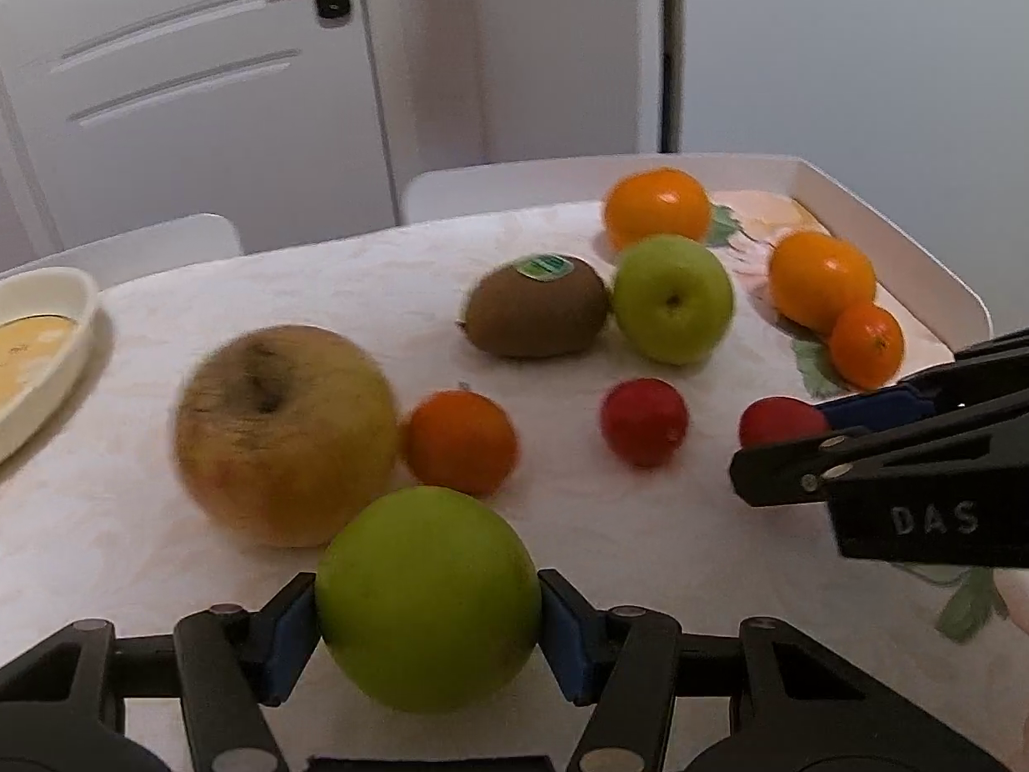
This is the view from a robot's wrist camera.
Is the green apple located at column 426, row 587 more than 10 cm wide, edge to edge? -> No
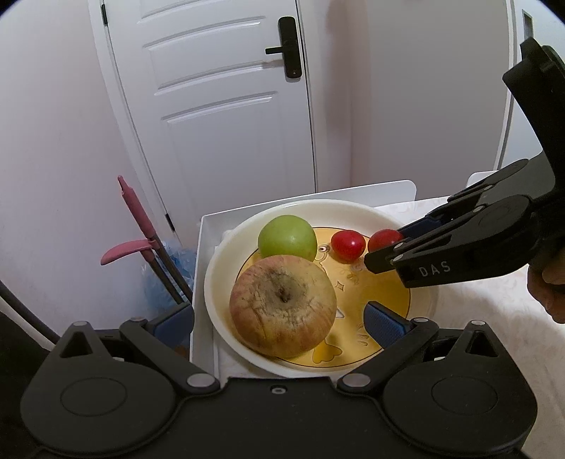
Is the large brownish apple more than 20 cm wide, edge to edge? -> No
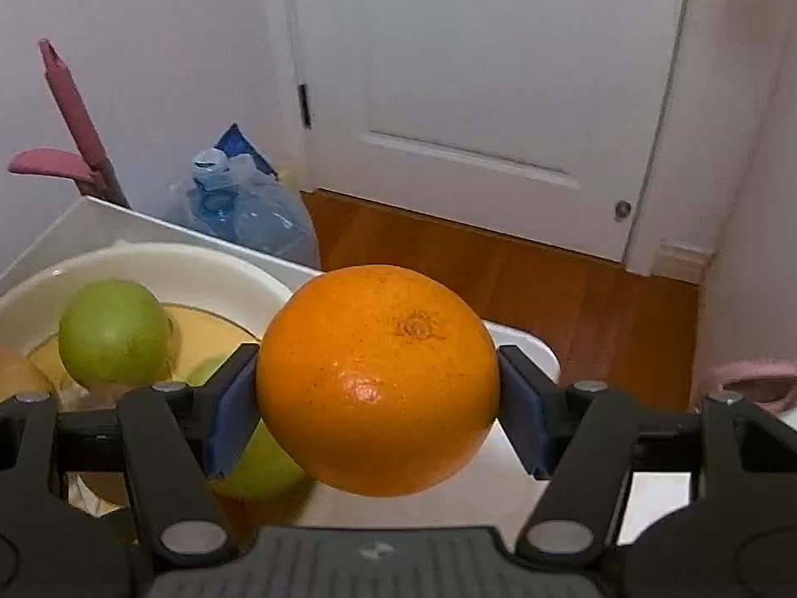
Is the large orange located at column 377, row 383 more than 6 cm wide, edge to edge? -> No
